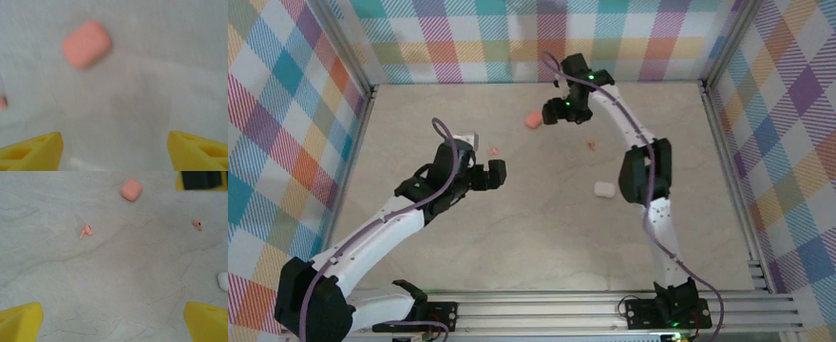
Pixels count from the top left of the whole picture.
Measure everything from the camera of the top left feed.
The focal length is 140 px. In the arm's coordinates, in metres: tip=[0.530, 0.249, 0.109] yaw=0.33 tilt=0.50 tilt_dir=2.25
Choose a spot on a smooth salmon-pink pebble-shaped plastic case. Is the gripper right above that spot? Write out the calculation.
Smooth salmon-pink pebble-shaped plastic case: at (86, 48)
Where the gripper would land: (127, 113)
Error right in the image ≈ -0.046 m
Error up in the image ≈ 0.081 m
Image right, in the arm's axes = (cos(yaw), sin(yaw)) = (cos(0.33), sin(0.33)) = (0.946, 0.324)
Image up, in the arm's axes = (-sin(yaw), cos(yaw)) = (-0.324, 0.946)
Move = error right × image right + error up × image up = -0.046 × (0.946, 0.324) + 0.081 × (-0.324, 0.946) = (-0.070, 0.062) m
Goal = tip + move = (0.530, 0.249) + (-0.070, 0.062) = (0.460, 0.311) m
Length of the move = √((-0.070)² + 0.062²) = 0.094 m
Lined up (within 0.02 m)? 0.094 ≥ 0.02, so no
